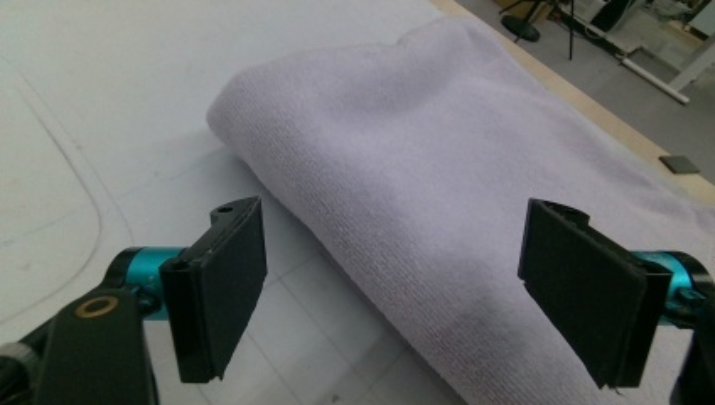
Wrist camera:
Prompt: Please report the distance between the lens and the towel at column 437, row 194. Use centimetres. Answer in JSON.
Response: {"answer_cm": 13}

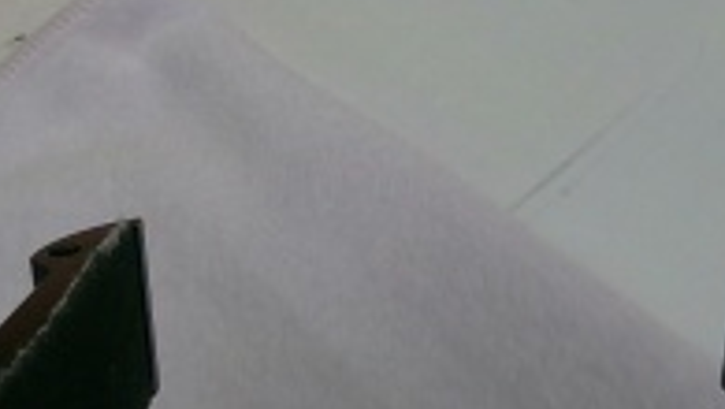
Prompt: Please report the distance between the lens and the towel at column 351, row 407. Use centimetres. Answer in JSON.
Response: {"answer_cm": 17}

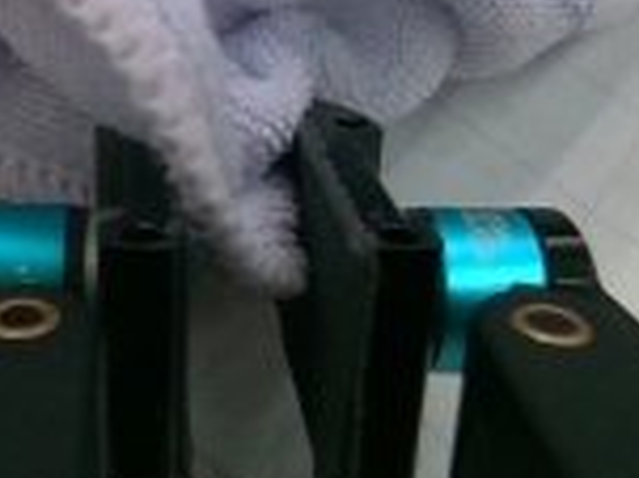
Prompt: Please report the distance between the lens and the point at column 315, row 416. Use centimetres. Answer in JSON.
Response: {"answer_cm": 9}

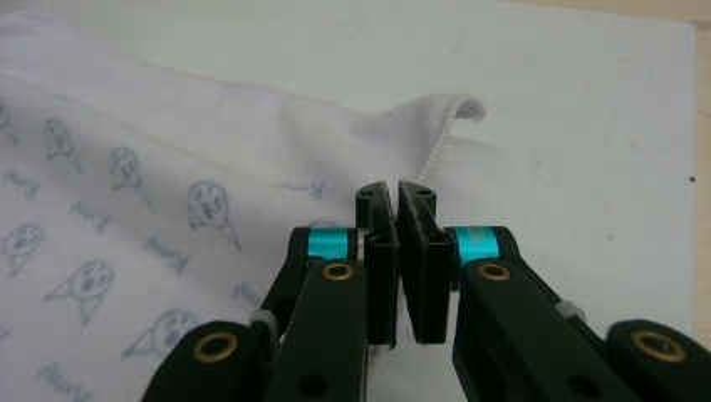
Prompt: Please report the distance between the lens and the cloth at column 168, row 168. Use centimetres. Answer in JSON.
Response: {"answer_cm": 16}

